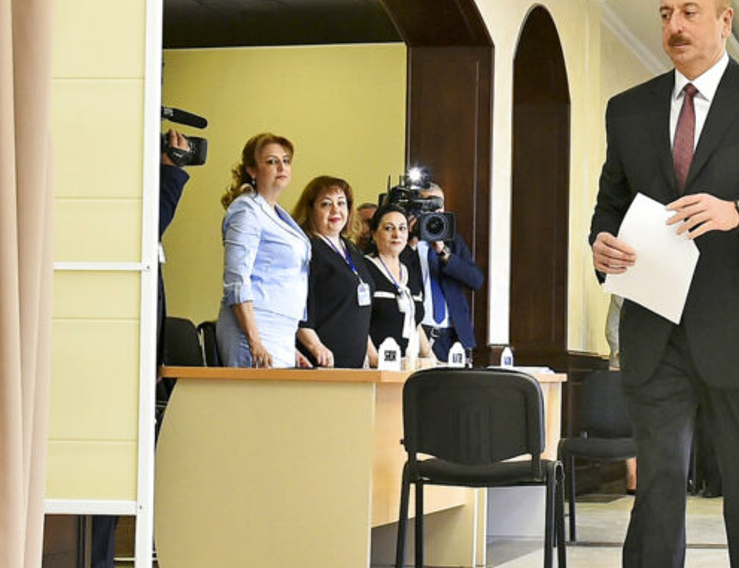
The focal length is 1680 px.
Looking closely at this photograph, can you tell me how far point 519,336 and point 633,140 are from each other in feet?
24.0

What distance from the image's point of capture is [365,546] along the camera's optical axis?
5.54m

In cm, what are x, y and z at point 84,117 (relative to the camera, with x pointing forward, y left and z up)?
(328, 55, 32)

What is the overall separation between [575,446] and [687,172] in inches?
168

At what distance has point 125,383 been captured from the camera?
128 inches

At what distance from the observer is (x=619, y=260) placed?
3.78 meters

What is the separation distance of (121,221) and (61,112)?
0.25 m

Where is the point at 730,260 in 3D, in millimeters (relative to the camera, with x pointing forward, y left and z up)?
(3843, -826, 54)

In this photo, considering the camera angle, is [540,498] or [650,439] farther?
[540,498]

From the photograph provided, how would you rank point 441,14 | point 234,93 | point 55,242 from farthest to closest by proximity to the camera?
point 234,93 > point 441,14 > point 55,242

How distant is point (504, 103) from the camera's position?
9.69 meters

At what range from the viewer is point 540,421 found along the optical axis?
571cm

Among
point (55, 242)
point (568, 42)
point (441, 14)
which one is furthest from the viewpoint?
point (568, 42)

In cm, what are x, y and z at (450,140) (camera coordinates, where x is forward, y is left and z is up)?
(927, -45, 79)

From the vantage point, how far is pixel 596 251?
12.6ft

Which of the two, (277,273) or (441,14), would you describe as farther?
(441,14)

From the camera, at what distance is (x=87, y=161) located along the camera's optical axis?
3275 mm

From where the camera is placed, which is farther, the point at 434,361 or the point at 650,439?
the point at 434,361

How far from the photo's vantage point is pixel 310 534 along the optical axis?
5.59 meters

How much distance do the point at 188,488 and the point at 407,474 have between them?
74 centimetres

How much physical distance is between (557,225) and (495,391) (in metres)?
5.74

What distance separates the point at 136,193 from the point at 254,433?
2.46 metres

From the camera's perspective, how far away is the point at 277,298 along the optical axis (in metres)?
6.25
